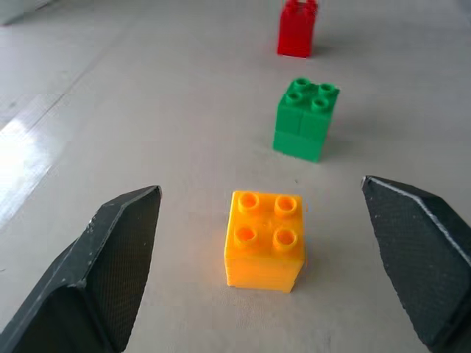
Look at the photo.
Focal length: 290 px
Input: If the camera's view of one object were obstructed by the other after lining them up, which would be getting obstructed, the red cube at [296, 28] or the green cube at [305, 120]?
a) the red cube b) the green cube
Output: a
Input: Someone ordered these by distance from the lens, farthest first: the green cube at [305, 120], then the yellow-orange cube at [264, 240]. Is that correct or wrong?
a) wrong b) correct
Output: b
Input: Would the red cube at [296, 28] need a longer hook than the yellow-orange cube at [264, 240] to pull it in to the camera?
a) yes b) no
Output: a
